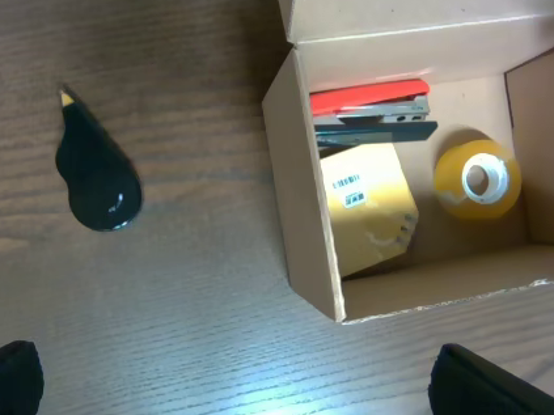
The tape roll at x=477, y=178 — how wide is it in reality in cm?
That'd be about 5.9 centimetres.
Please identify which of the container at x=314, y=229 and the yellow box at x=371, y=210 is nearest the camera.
The closer one is the container.
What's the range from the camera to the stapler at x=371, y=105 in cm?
I'd estimate 28.4 centimetres.
